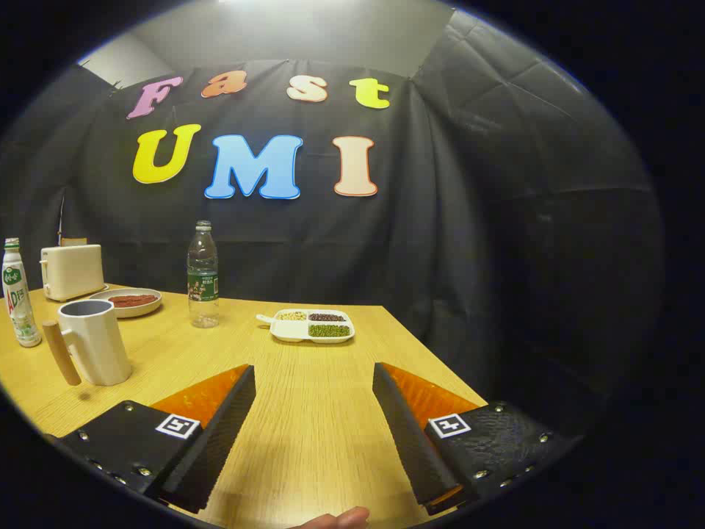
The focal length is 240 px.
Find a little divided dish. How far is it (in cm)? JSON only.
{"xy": [294, 328], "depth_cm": 38.8}
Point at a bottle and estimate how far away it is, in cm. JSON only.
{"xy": [203, 254], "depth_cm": 40.2}
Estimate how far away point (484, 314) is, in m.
0.64
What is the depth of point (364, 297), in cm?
83.9
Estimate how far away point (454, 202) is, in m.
0.70
